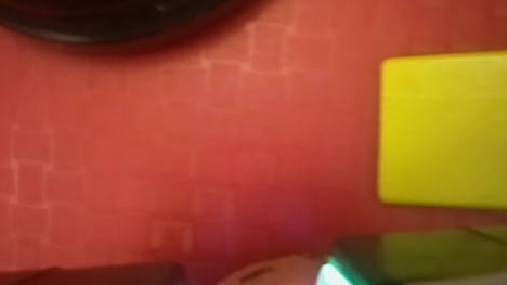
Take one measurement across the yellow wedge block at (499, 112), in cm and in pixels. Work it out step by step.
Real size ~ 2.9 cm
Edge pixels: (499, 52), (499, 208)
Size in pixels = 208 - 52 = 156 px
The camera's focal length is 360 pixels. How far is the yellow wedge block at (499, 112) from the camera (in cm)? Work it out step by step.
Distance from the camera = focal length * real size / size in pixels = 360 * 2.9 / 156 = 6.7 cm
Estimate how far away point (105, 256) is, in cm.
7.7
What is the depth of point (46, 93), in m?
0.07
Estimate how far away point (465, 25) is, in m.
0.07
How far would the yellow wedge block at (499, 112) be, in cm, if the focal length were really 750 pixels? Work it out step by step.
Distance from the camera = focal length * real size / size in pixels = 750 * 2.9 / 156 = 13.9 cm
